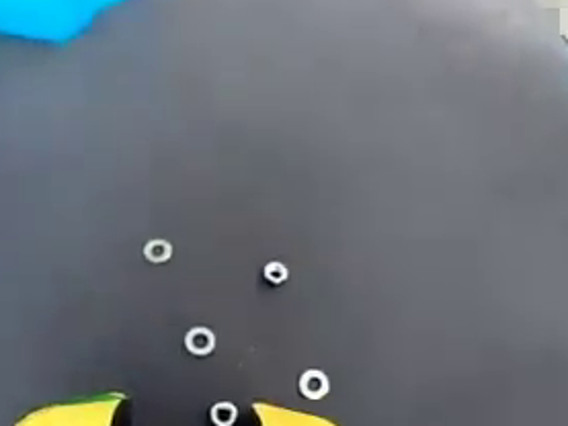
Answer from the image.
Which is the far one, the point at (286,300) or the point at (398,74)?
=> The point at (398,74) is deeper.
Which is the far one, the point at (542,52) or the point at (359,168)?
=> The point at (542,52) is deeper.
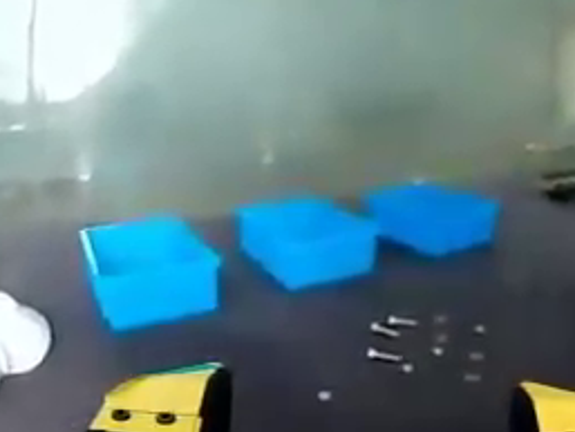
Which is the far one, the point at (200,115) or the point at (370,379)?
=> The point at (200,115) is deeper.
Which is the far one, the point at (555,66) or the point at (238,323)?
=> The point at (555,66) is deeper.
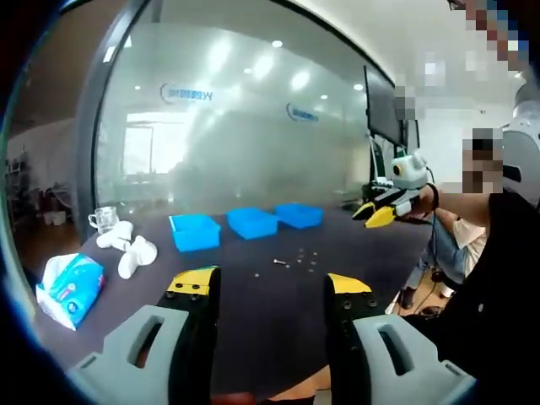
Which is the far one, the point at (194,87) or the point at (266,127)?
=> The point at (266,127) is deeper.
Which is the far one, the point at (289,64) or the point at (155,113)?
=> The point at (289,64) is deeper.
